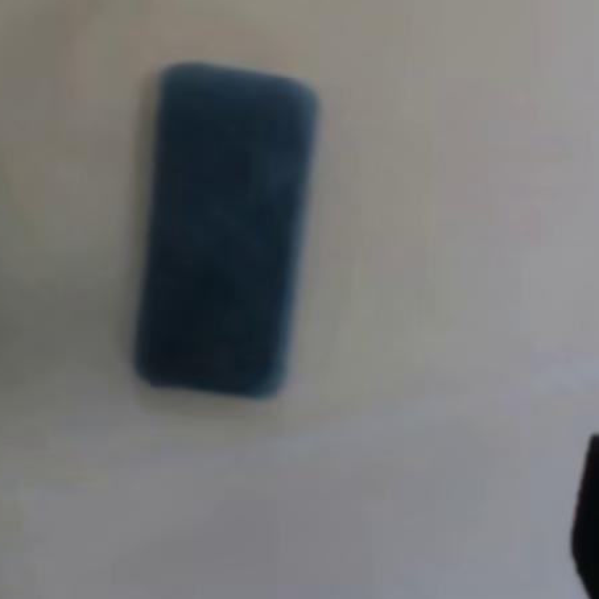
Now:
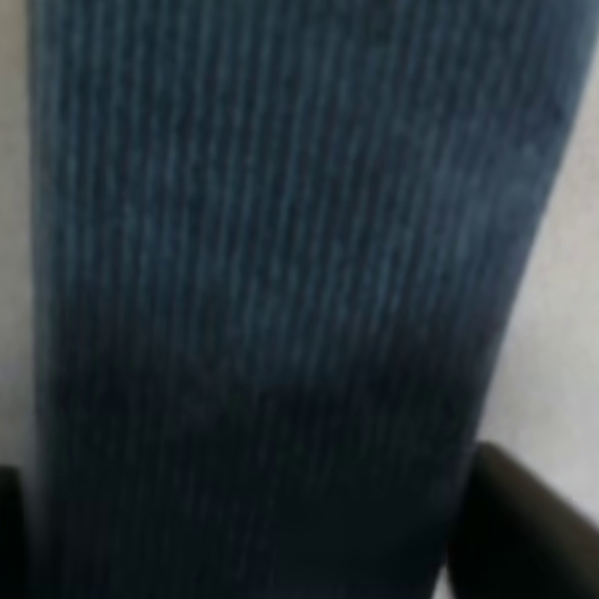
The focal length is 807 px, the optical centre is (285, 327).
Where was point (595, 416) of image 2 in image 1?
[351, 299]
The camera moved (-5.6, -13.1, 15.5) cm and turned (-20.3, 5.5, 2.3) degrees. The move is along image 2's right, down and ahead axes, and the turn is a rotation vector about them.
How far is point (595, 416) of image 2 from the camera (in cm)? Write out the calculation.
Match in image 1: (351, 299)
Lens distortion: small
Without the rotation = (351, 299) rotated by (20.3, -5.5, -2.3) degrees = (267, -5)
Shift in y = -5 - 416 = -421 px
Pixels from centre = -5 - 327 = -332 px
Depth = (focal length · move down - pixels from centre · move ahead) / shift = (807 · (-13.1) - (-332) · 15.5) / (-421) = (-10571.7 - (-5146)) / (-421) = -5425.7 / (-421) = 12.9 cm
